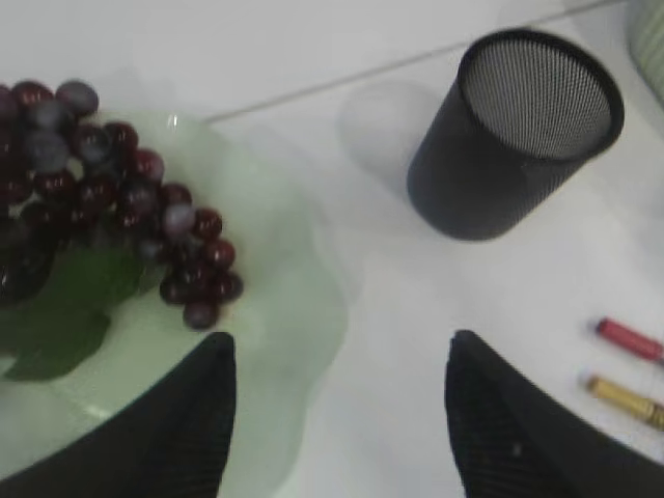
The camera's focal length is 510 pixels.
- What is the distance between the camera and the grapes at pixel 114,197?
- Measured from the camera, the grapes at pixel 114,197 is 24.4 cm away.
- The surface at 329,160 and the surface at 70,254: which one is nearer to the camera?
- Of the surface at 329,160 and the surface at 70,254, the one in front from the camera's view is the surface at 70,254.
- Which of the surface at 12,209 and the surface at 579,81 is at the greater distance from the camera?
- Of the two, the surface at 12,209 and the surface at 579,81, the farther is the surface at 579,81.
